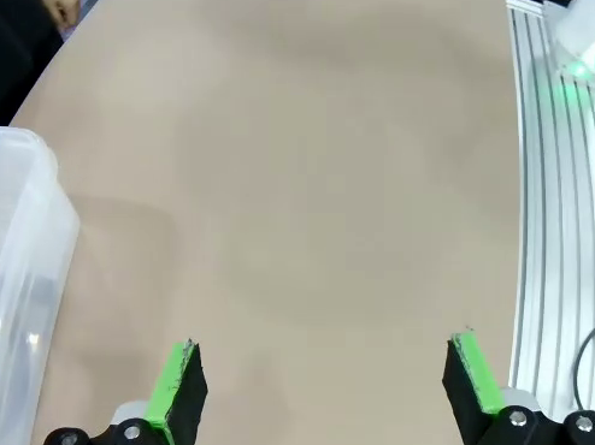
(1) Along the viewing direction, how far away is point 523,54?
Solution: 69.6 cm
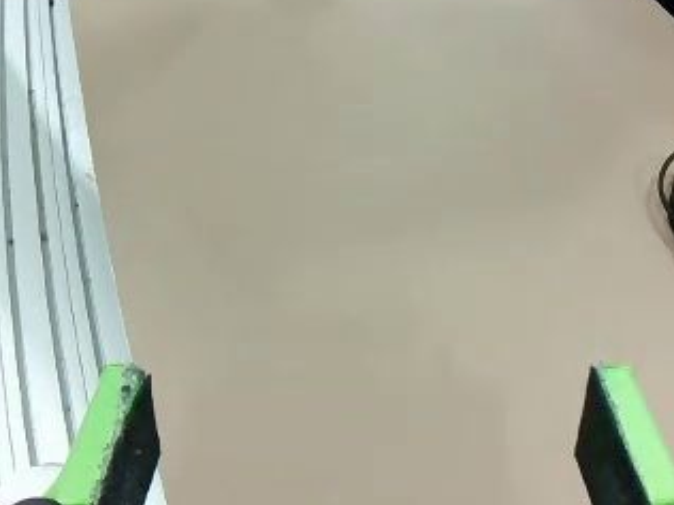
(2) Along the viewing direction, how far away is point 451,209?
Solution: 50.5 cm
